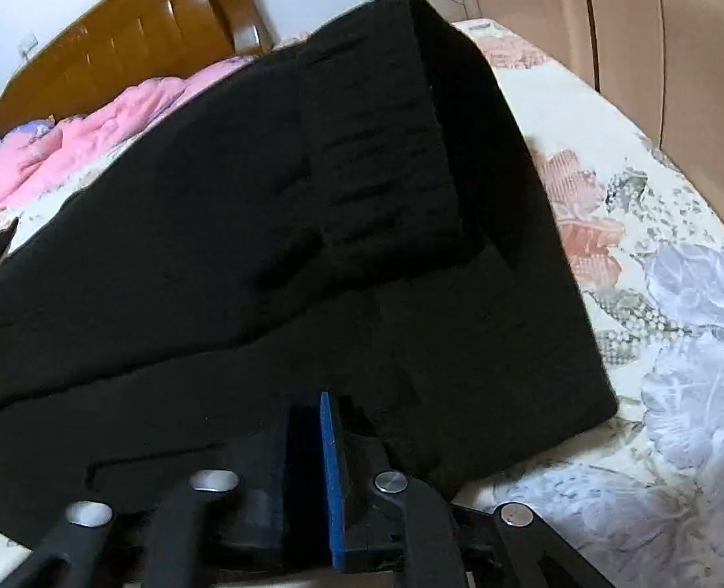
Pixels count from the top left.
The pants seen at (234, 277) sits 0.152 metres from the camera.
Ranking the surface at (81, 109) and the surface at (393, 543) by depth, the farther comes out as the surface at (81, 109).
The camera sees the surface at (325, 135) at a depth of 0.134 metres.
